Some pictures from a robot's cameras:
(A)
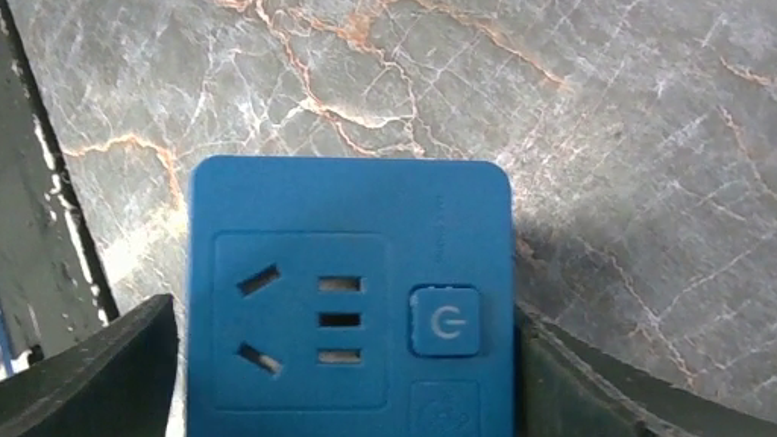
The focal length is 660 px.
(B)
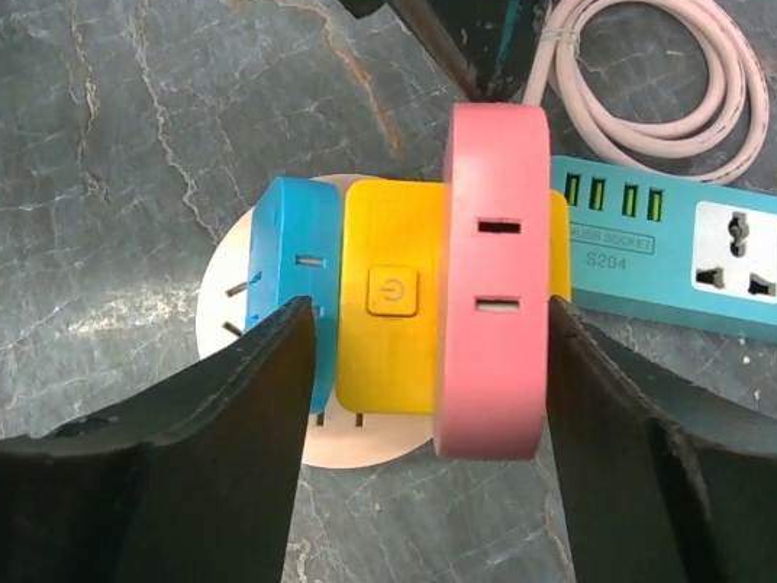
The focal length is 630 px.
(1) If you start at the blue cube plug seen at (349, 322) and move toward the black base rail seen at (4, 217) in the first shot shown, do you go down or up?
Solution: Up.
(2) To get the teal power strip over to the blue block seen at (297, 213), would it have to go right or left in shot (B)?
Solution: Left.
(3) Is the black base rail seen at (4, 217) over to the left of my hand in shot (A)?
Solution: Yep.
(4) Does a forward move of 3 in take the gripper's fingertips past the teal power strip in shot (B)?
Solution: Yep.
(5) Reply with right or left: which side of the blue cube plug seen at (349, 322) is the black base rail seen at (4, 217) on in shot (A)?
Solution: Left.
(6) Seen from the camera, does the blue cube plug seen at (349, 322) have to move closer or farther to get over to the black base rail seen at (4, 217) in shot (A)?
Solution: Farther.
